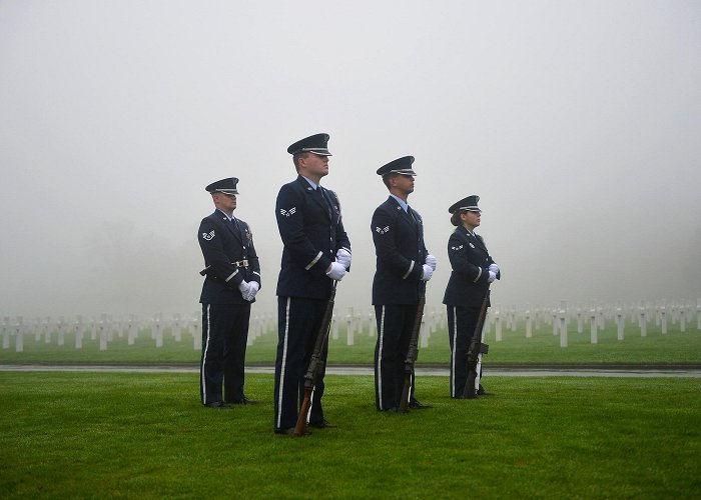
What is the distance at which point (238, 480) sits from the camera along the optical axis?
534cm

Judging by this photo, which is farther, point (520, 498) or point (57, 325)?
point (57, 325)

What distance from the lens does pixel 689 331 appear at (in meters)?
28.4

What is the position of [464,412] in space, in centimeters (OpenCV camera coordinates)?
(117, 168, 812)

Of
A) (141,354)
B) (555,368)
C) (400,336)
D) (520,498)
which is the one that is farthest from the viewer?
(141,354)

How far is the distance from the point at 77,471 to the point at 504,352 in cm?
1723

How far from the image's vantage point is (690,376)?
1313cm

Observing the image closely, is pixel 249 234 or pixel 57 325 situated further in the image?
pixel 57 325

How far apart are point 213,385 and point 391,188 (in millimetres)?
3158

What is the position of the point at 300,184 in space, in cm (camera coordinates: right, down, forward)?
(-48, -64, 765)

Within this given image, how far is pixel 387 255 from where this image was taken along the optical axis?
344 inches

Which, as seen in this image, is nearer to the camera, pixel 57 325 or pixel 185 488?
pixel 185 488

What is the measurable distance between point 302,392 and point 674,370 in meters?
10.5

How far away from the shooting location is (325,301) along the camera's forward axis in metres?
7.54

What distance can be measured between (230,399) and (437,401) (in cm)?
258

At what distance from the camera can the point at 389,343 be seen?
344 inches

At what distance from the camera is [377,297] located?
29.2 feet

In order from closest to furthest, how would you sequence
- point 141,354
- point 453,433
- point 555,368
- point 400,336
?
point 453,433 < point 400,336 < point 555,368 < point 141,354

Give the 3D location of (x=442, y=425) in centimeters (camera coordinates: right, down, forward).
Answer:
(85, 163, 731)

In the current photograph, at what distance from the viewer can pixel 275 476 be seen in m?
5.42

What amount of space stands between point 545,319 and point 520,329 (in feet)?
5.95

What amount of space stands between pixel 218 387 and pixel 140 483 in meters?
4.10

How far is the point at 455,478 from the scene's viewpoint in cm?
522
